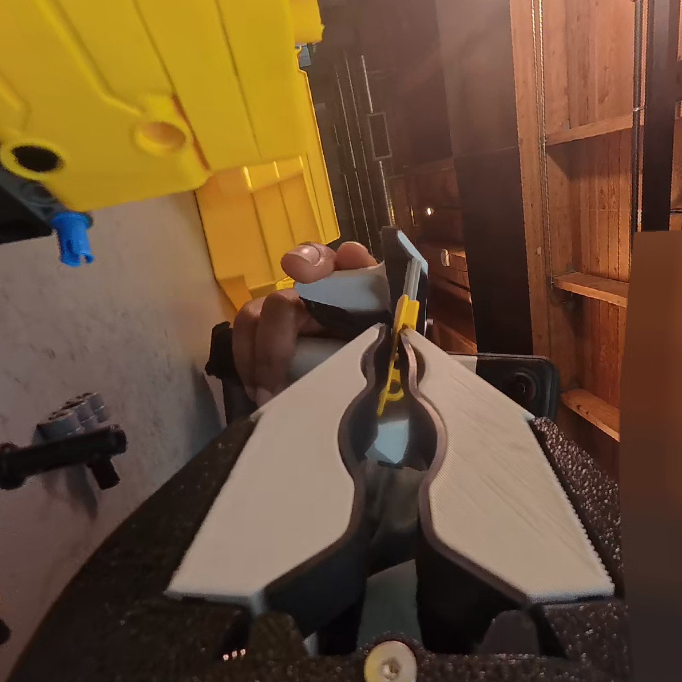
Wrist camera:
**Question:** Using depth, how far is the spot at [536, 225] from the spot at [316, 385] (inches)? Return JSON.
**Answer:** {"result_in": 180.7}

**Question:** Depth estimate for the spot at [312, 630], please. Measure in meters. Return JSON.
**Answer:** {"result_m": 0.070}

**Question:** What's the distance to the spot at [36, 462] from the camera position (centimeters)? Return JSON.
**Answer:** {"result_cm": 7.8}

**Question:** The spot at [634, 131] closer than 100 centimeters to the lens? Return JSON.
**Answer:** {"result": false}

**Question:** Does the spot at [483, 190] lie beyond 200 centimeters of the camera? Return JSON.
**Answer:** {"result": true}

